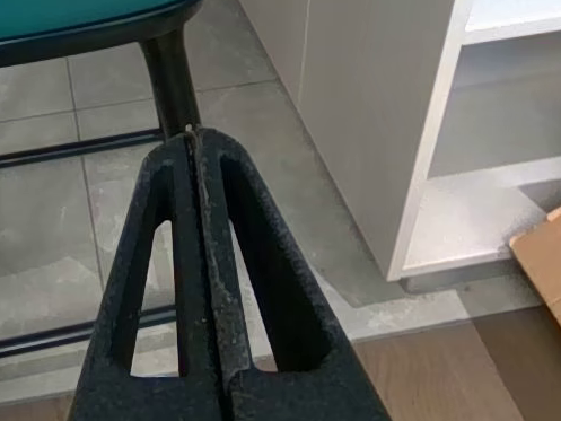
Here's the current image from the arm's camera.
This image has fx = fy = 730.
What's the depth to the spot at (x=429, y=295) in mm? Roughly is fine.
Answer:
1052 mm
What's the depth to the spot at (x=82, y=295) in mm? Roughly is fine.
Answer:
1004 mm
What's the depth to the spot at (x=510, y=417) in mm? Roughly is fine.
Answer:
939 mm
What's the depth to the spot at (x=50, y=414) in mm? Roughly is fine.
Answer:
876 mm
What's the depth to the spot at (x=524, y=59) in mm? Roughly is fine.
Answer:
1226 mm
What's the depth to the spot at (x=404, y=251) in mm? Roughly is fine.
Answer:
902 mm
